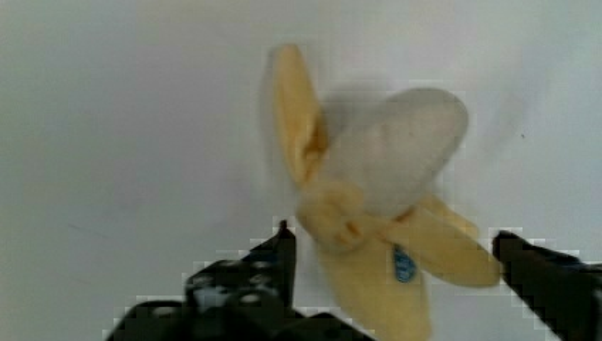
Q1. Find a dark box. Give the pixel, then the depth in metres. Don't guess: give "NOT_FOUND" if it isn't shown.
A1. NOT_FOUND

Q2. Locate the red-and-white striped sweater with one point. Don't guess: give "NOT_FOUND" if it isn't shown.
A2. NOT_FOUND

Q3. Locate a banana with one point. Don't guess: give "NOT_FOUND" if it isn't shown.
A3. x=369, y=213

